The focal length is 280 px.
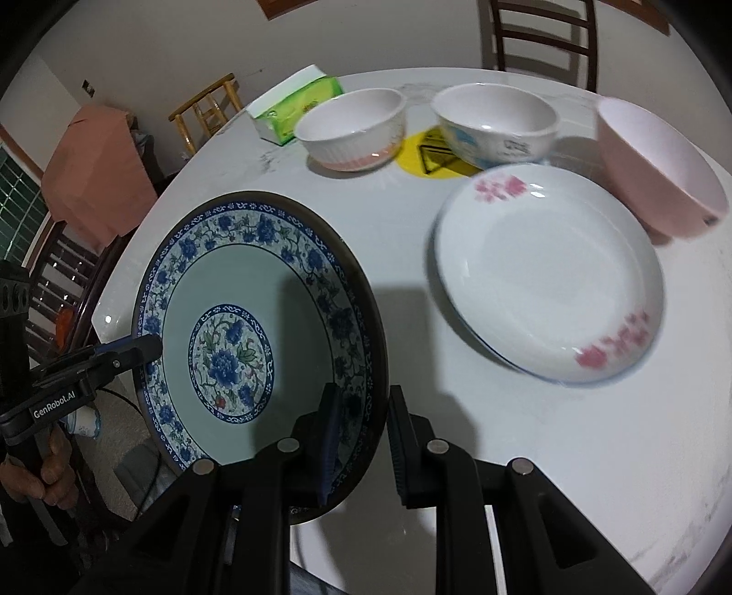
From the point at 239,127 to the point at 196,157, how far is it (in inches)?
5.12

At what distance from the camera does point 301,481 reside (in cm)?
6.8

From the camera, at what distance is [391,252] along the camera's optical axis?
0.210m

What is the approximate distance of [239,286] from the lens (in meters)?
0.151

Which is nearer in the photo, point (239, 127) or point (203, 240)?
point (203, 240)

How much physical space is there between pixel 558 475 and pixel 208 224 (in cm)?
25.9

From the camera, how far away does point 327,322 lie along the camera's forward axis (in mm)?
132

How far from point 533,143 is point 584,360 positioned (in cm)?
15.6

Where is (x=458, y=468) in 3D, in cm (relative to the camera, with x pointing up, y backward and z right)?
(-4.1, -6.6, 2.7)

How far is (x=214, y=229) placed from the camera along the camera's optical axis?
0.149 m

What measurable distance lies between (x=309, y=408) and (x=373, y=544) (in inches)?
3.72

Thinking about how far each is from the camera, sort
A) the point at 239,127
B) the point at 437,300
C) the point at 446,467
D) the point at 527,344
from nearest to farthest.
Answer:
the point at 446,467 → the point at 527,344 → the point at 437,300 → the point at 239,127

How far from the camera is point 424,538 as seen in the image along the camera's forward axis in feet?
0.400

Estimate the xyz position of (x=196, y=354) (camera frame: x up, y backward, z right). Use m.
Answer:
(-0.024, -0.162, -0.109)

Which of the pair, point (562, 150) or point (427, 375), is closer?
point (427, 375)

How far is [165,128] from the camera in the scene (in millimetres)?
1328

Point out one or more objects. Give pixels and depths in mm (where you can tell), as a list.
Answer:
- pink bowl (659, 170)
- yellow sticker (426, 156): 248 mm

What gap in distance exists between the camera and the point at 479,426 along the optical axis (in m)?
0.143
